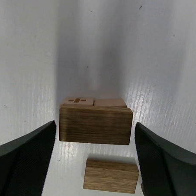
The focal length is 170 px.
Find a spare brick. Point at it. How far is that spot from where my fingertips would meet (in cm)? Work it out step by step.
Where the fingertips would meet: pixel (94, 125), depth ~ 14.9 cm
Spare brick: pixel (111, 175), depth ~ 18.4 cm
Ahead = object depth - fingertip depth = 18.4 - 14.9 = 3.5 cm
Right of the fingertips ~ 1.7 cm
Down from the fingertips ~ 5.9 cm
Total distance = sqrt(ahead**2 + right**2 + down**2) = sqrt(3.5**2 + 1.7**2 + 5.9**2) = 7.1 cm
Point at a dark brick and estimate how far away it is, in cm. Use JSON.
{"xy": [95, 129], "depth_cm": 13.9}
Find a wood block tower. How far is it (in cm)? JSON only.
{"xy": [95, 113], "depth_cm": 13.6}
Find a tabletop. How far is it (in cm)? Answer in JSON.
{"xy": [15, 65], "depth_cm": 16.9}
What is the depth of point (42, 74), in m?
0.17
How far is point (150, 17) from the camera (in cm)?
15.9
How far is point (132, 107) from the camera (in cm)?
18.1
